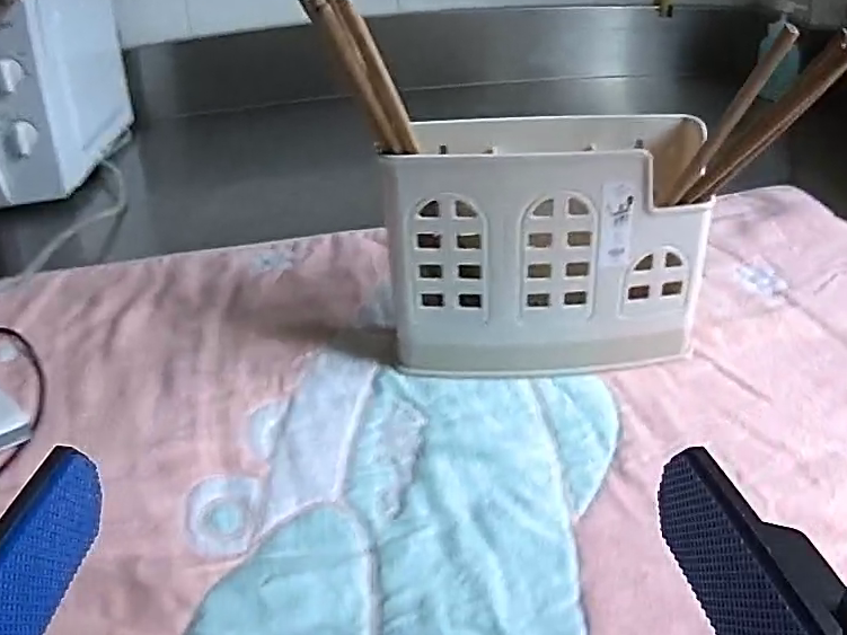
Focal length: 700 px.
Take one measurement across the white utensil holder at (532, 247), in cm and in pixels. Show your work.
Physical size ≈ 15.7 cm
Edges: (543, 117), (555, 373)
Size in pixels = √((555 - 543)² + (373 - 117)²) = 256 px
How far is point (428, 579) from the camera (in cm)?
29.5
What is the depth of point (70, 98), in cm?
77.4
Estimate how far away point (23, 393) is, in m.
0.433
